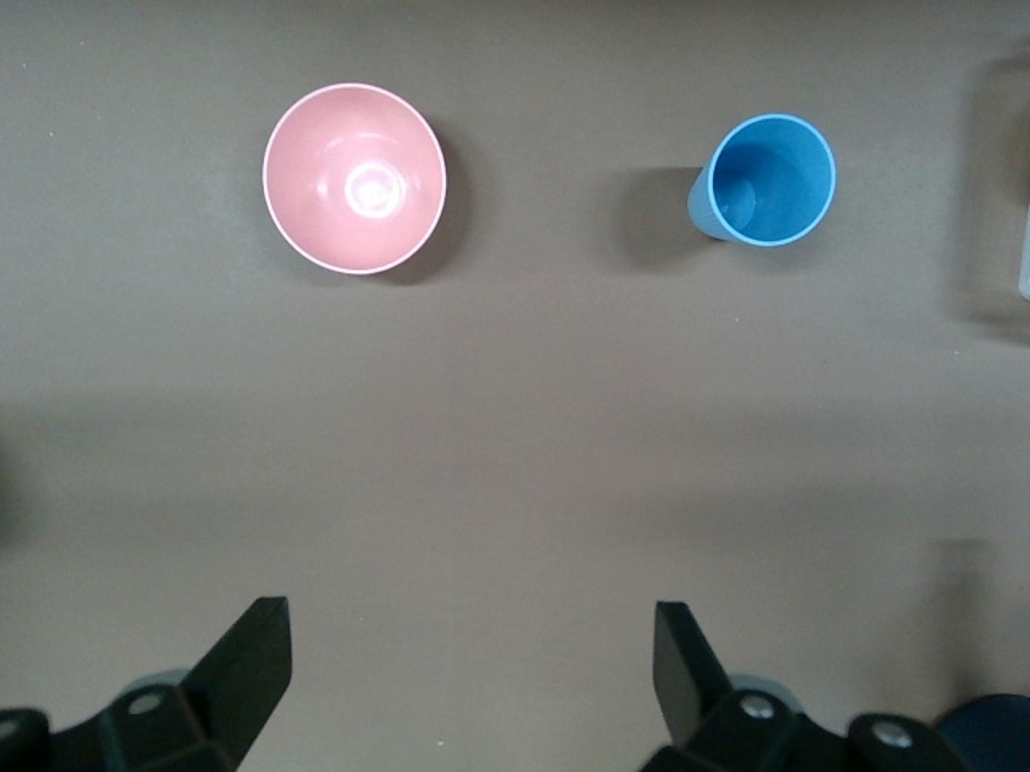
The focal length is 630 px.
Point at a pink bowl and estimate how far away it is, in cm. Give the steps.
Location: (356, 176)
Opposite edges: (354, 84), (354, 272)
Apparent size = 272 − 84 = 188 px
Real size ≈ 13.7 cm
Distance from the camera = focal length × real size ÷ apparent size = 630 × 13.7 ÷ 188 = 45.9 cm
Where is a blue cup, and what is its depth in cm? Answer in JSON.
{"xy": [763, 192], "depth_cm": 48.5}
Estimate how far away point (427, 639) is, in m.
0.57
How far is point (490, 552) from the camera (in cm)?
55.4
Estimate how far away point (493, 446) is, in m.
0.54
